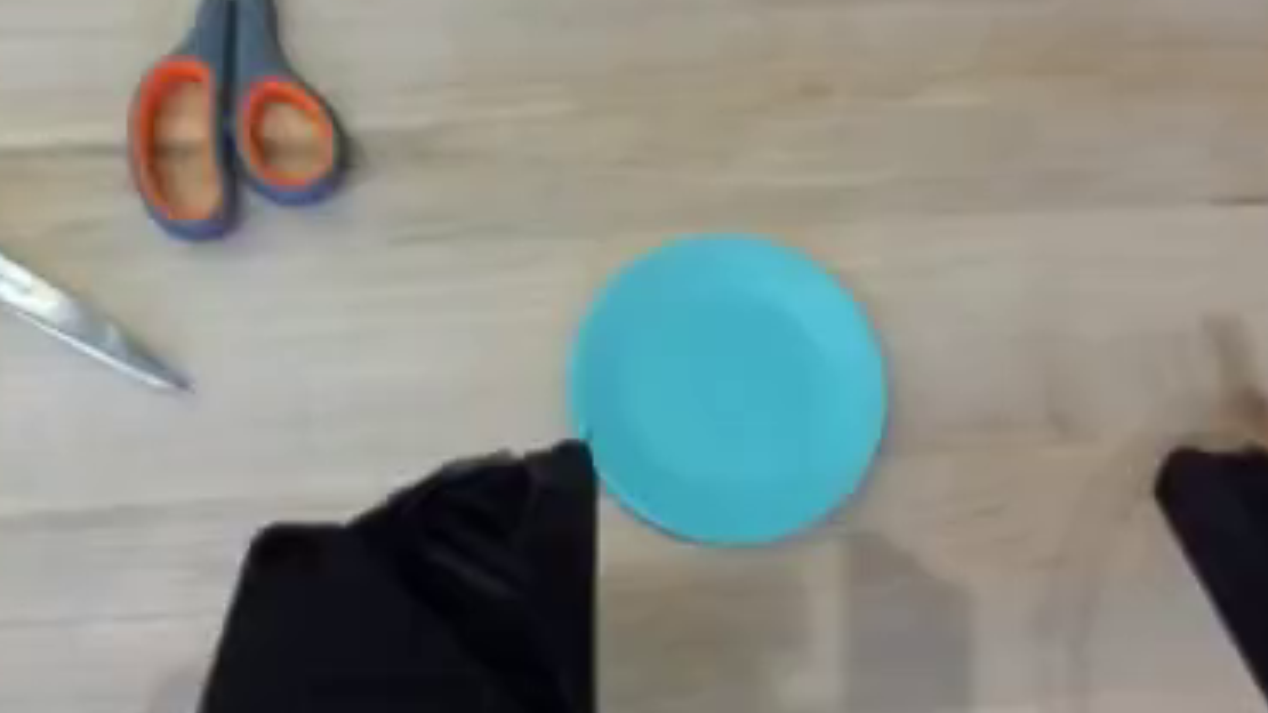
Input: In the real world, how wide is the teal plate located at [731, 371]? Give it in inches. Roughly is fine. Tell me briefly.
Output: I'd say 5 in.
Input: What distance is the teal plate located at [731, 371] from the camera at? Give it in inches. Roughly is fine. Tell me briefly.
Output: 18 in or so.
